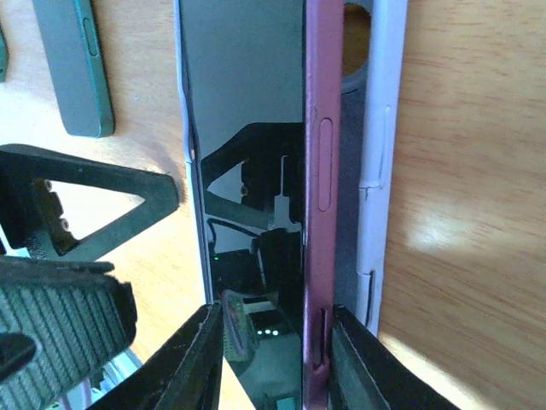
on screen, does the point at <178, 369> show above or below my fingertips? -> below
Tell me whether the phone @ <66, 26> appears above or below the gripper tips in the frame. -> above
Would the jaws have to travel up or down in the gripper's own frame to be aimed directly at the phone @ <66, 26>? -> up
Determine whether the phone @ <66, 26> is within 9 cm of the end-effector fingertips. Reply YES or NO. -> NO
